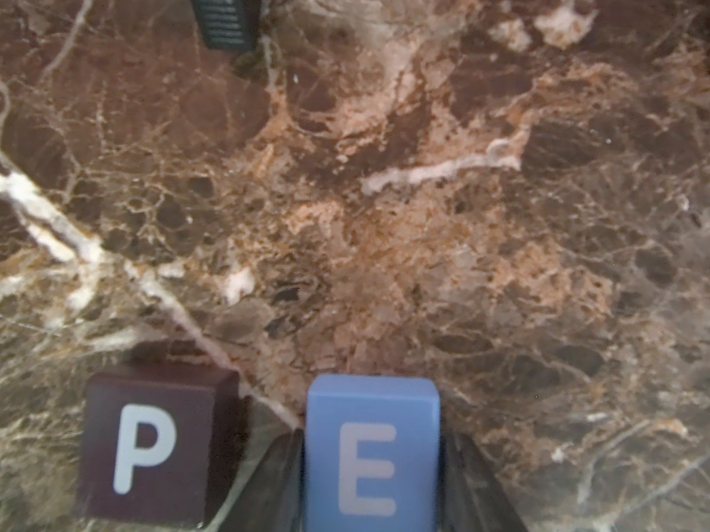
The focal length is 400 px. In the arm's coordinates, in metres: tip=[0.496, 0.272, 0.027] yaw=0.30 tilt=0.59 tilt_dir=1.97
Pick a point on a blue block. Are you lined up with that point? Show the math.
Blue block: pixel (373, 419)
Where the gripper would land: (372, 448)
Error right in the image ≈ 0.001 m
Error up in the image ≈ 0.009 m
Image right, in the arm's axes = (cos(yaw), sin(yaw)) = (cos(0.30), sin(0.30)) = (0.955, 0.296)
Image up, in the arm's axes = (-sin(yaw), cos(yaw)) = (-0.296, 0.955)
Move = error right · image right + error up · image up = 0.001 · (0.955, 0.296) + 0.009 · (-0.296, 0.955) = (-0.002, 0.009) m
New position = tip + move = (0.496, 0.272) + (-0.002, 0.009) = (0.494, 0.281) m
Distance to move = √((-0.002)² + 0.009²) = 0.009 m
Lined up (within 0.02 m)? 0.009 < 0.02, so yes
